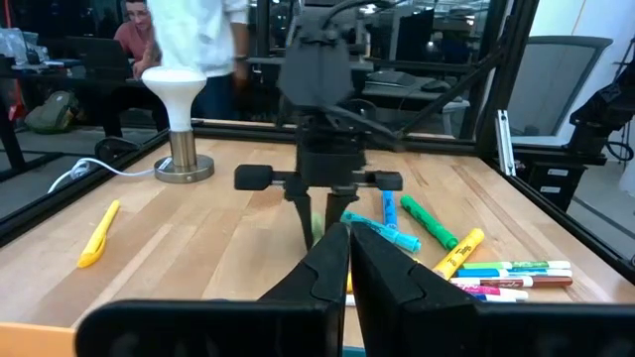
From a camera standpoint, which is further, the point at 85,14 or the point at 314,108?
the point at 85,14

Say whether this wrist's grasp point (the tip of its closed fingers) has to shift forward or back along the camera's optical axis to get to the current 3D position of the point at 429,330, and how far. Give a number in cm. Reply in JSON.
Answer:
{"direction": "back", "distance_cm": 6.3}

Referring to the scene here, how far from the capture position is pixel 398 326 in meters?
0.060

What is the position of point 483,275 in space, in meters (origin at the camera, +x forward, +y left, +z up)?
(0.351, -0.180, -0.103)

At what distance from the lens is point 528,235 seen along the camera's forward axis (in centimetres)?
45.3

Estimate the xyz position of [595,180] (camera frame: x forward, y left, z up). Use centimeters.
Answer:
(267.3, -231.5, 0.7)

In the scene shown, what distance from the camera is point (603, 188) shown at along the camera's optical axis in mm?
2528

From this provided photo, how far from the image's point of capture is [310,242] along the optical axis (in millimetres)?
372

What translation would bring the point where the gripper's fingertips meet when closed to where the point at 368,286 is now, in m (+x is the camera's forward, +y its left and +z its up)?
(-0.030, -0.002, -0.007)

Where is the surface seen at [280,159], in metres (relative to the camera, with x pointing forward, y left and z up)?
(0.667, 0.083, 0.047)

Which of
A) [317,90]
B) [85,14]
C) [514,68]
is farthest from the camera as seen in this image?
[85,14]

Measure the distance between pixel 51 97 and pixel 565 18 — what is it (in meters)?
4.814

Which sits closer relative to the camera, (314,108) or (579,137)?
(314,108)

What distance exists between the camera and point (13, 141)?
2.492 metres

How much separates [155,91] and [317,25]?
1.086ft

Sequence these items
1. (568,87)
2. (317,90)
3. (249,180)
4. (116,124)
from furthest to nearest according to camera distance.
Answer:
(116,124)
(568,87)
(249,180)
(317,90)

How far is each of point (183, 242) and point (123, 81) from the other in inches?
79.83

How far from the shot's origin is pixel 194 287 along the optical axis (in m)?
0.324

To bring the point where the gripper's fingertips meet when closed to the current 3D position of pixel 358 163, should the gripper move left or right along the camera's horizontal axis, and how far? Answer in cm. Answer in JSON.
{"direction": "right", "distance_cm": 2.7}

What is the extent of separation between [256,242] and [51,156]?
3.279 m

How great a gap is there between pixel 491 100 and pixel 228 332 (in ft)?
2.628

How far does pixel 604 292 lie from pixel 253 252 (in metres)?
0.399

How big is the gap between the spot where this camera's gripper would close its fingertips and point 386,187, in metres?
0.261

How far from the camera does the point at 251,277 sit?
0.343 m

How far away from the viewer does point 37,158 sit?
105.26 inches

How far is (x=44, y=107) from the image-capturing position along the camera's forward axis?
327.8 centimetres

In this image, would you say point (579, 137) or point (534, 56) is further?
point (534, 56)
